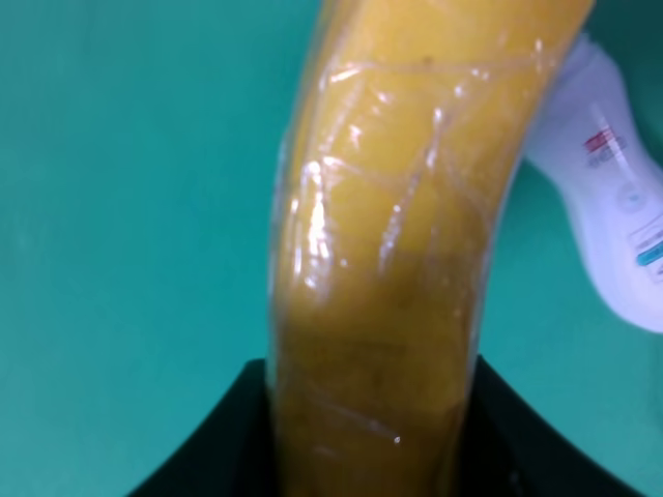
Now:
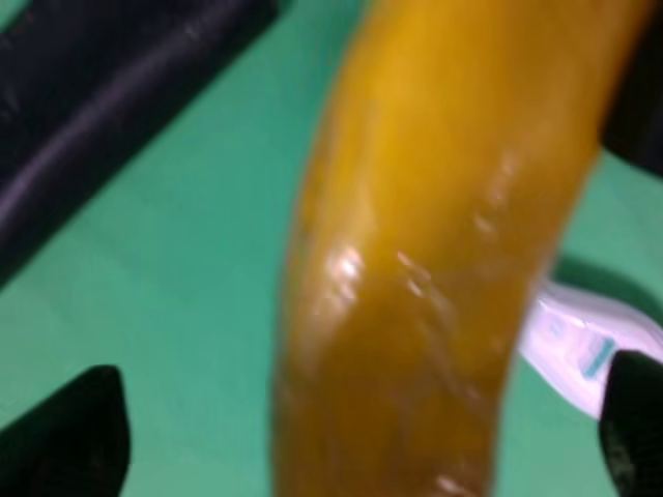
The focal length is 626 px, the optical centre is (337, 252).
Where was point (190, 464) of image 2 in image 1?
[161, 219]
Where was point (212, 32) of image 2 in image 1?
out of view
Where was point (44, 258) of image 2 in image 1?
out of view
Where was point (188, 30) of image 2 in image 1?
out of view
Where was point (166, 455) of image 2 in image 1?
[137, 198]
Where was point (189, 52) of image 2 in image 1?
out of view
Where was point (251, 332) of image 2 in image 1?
[288, 93]
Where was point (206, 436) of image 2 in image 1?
[192, 194]
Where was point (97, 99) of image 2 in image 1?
out of view
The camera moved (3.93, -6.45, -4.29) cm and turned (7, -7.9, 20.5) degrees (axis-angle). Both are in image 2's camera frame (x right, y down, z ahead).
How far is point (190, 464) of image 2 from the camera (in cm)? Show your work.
Same point in image 1: (161, 219)
Lens distortion: small
With the camera's turn undone = (161, 219) rotated by (-7, 7.9, -20.5) degrees = (262, 341)
Shift in y = 341 − 464 = -123 px
Pixels from centre = 341 − 252 = 89 px
Depth = (focal length × move down − pixels from centre × move ahead) ÷ shift = (626 × (-6.45) − 89 × (-4.29)) ÷ (-123) = (-4037.7 − (-381.81)) ÷ (-123) = -3655.89 ÷ (-123) = 29.7 cm
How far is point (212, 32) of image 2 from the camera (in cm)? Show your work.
Same point in image 1: out of view, so can't triangulate
Estimated depth ≈ 24.2 cm
